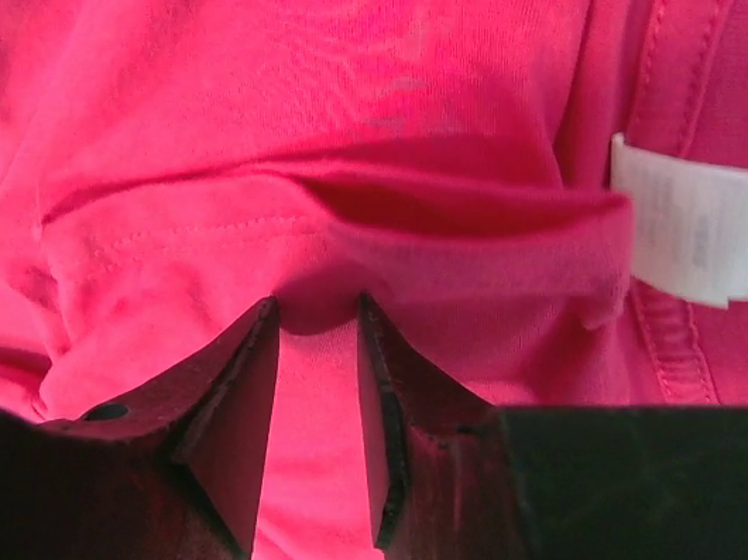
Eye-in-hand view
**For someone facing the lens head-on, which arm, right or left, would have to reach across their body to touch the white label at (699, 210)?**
Right

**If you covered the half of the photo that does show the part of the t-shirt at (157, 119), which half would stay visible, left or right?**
Right

